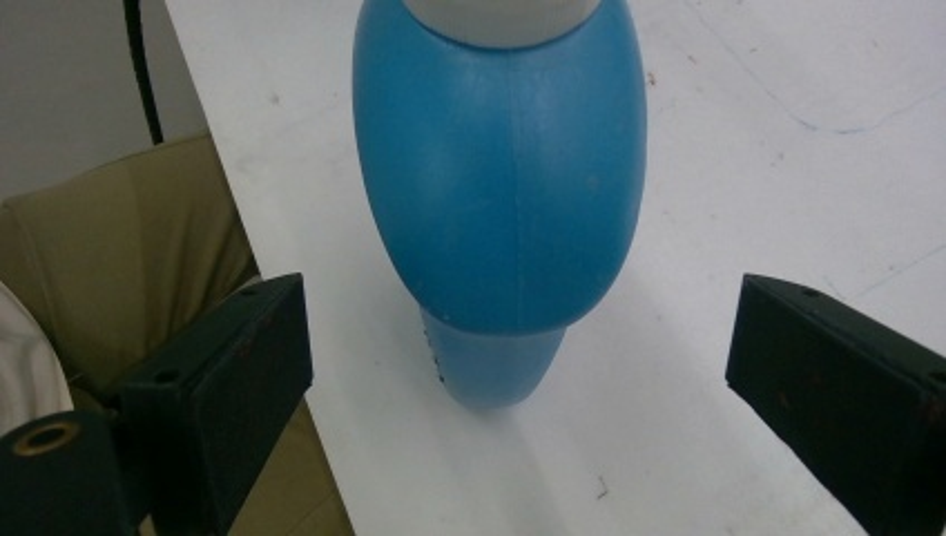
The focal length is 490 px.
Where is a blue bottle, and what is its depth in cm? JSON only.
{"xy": [503, 190], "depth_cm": 7.3}
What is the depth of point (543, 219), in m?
0.075
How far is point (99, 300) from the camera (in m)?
0.388
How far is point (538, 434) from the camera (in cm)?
21.6
